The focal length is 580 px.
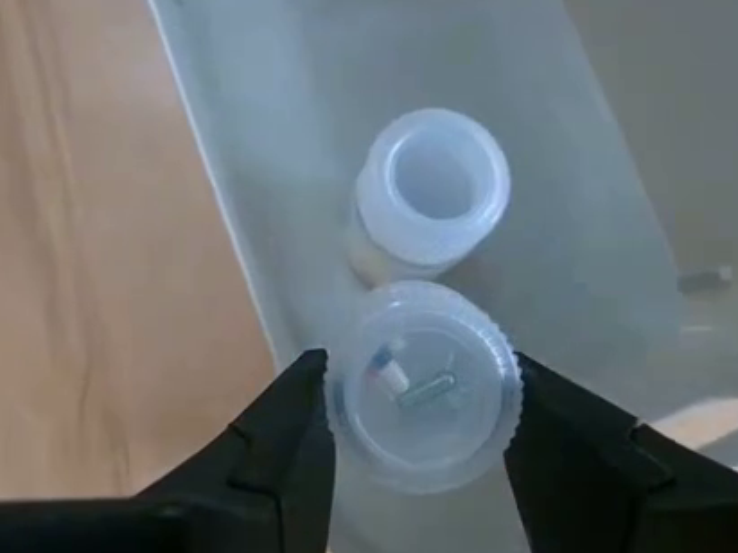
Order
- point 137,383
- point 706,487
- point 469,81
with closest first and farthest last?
point 706,487 < point 137,383 < point 469,81

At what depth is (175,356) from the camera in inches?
6.79

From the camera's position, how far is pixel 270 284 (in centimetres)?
17.7

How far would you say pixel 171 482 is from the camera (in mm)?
61

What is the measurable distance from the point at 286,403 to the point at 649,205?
15.7cm

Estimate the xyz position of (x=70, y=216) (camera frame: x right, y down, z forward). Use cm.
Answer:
(-9.1, -1.8, 17.6)

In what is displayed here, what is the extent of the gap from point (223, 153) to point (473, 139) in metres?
0.090

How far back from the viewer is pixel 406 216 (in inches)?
4.88

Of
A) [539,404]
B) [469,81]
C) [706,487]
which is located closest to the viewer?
[706,487]

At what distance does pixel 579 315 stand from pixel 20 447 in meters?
0.173

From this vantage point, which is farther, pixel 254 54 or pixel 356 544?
pixel 254 54

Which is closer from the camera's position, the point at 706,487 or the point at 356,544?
the point at 706,487

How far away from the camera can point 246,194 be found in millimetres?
181

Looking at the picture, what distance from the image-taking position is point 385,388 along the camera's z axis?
0.293ft

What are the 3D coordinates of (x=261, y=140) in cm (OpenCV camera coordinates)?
(-3.4, -4.3, 18.4)

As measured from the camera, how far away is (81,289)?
17.3 cm

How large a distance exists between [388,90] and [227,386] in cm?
10.8

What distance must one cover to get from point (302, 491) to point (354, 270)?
0.362ft

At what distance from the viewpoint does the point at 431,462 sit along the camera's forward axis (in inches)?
3.51

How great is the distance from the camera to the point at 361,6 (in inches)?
7.69

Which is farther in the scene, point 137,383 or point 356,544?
point 137,383

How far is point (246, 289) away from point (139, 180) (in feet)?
0.159

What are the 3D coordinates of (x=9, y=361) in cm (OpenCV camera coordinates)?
(-10.5, 2.5, 16.8)
